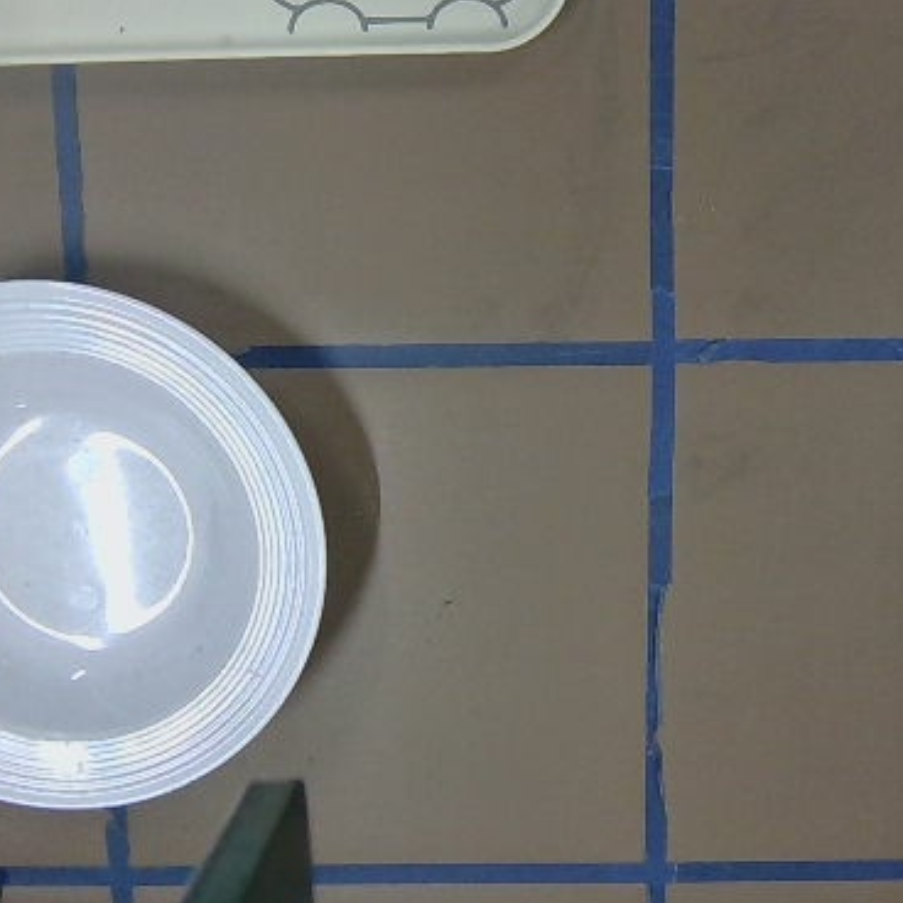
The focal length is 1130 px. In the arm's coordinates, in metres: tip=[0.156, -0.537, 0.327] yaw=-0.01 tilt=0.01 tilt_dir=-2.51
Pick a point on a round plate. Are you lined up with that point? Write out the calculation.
Round plate: pixel (55, 536)
Where the gripper would land: (603, 446)
Offset right in the image ~ -0.236 m
Offset up in the image ~ -0.034 m
Image right, in the arm's axes = (cos(yaw), sin(yaw)) = (cos(-0.01), sin(-0.01)) = (1.000, -0.010)
Image up, in the arm's axes = (-sin(yaw), cos(yaw)) = (0.010, 1.000)
Move = offset right * image right + offset up * image up = -0.236 * (1.000, -0.010) + (-0.034) * (0.010, 1.000) = (-0.236, -0.032) m
Goal = tip + move = (0.156, -0.537) + (-0.236, -0.032) = (-0.080, -0.569) m
Length of the move = sqrt((-0.236)**2 + (-0.032)**2) = 0.238 m
Lined up (within 0.02 m)? 0.238 >= 0.02, so no
